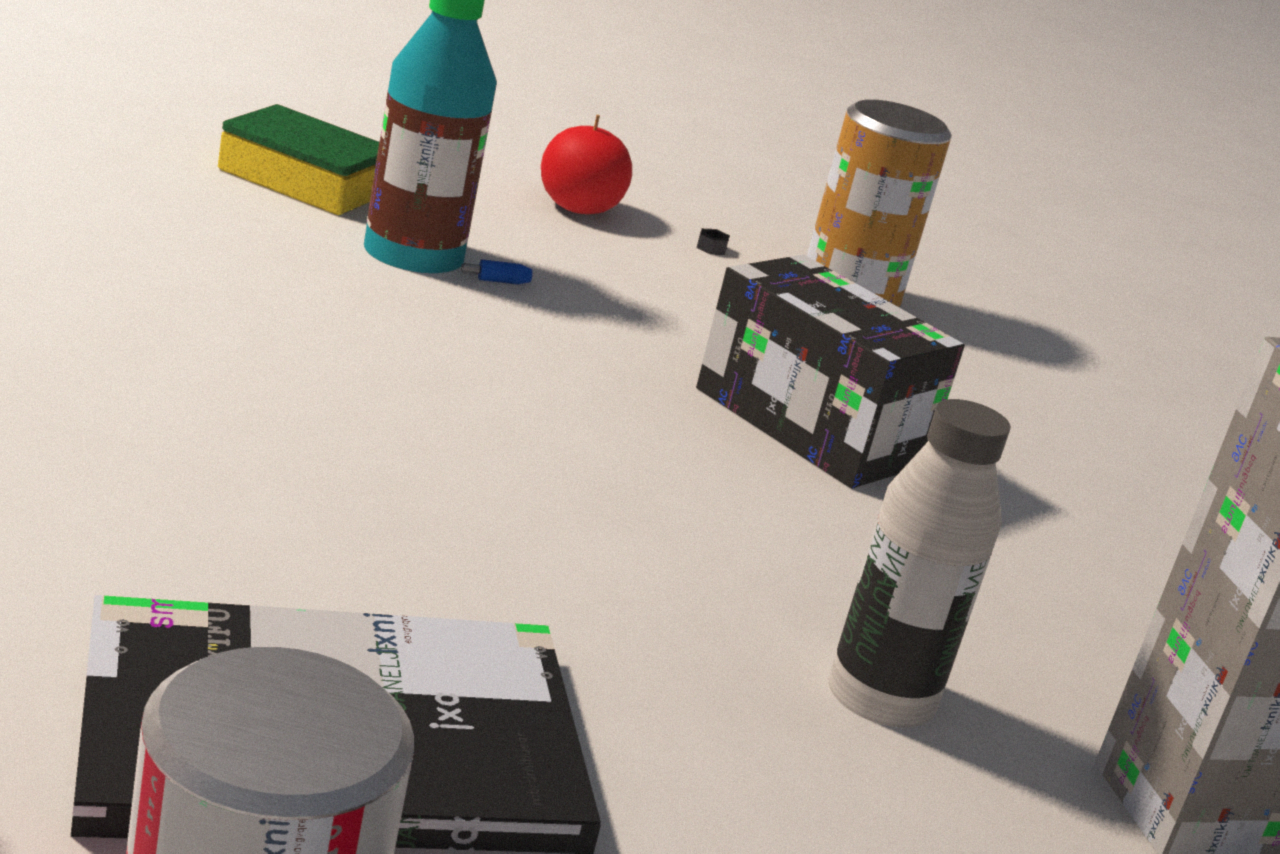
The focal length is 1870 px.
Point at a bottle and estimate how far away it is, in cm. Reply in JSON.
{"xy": [432, 143], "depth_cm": 104.6}
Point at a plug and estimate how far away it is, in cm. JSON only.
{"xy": [499, 271], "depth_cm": 108.6}
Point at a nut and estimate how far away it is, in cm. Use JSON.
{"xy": [713, 241], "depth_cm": 120.4}
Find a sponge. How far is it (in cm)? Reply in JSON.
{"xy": [300, 157], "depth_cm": 112.7}
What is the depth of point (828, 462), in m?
0.961
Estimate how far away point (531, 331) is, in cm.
104.2
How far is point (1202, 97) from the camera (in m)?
1.906
